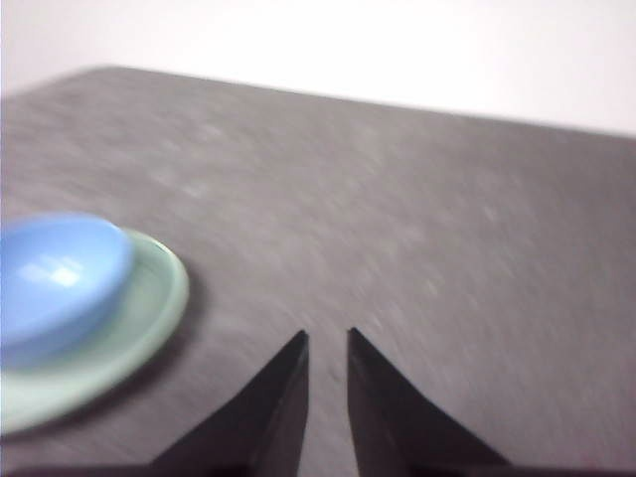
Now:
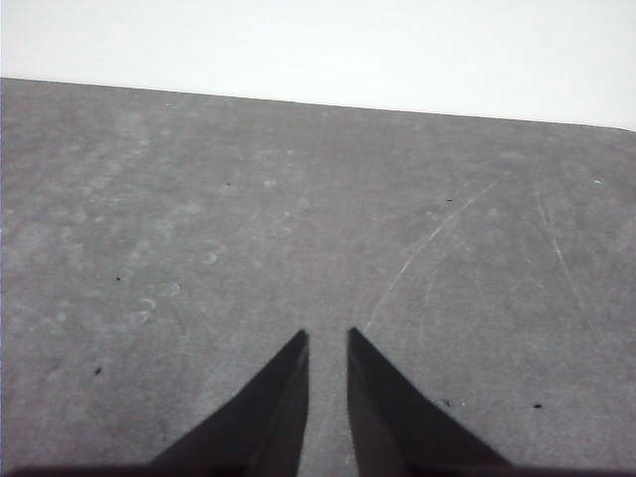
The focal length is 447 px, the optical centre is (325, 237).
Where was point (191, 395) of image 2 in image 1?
hidden
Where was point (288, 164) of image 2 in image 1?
[515, 192]
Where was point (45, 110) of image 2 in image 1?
[296, 119]
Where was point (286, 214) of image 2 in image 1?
[510, 251]
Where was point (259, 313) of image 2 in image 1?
[478, 357]
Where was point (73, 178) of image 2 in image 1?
[318, 188]
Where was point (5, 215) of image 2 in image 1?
[269, 217]
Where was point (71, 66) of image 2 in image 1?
[319, 77]
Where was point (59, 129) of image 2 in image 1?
[307, 139]
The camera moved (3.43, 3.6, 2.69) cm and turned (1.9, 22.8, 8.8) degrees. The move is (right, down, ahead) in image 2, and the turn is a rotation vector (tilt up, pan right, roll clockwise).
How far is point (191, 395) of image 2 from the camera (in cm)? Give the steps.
Match in image 1: hidden, so can't triangulate
Depth by eye ≈ 24.6 cm
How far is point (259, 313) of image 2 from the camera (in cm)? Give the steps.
Match in image 1: (478, 357)
Lens distortion: small
Without the rotation = (478, 357) rotated by (-1.9, -22.8, -8.8) degrees = (312, 355)
Shift in x = 312 − 259 = 53 px
Pixels from centre = 312 − 325 = -13 px
Depth = (focal length × move right − pixels from centre × move ahead) / shift = (447 × 3.43 − (-13) × 2.69) / 53 = (1533.21 − (-34.97)) / 53 = 1568.18 / 53 = 29.6 cm
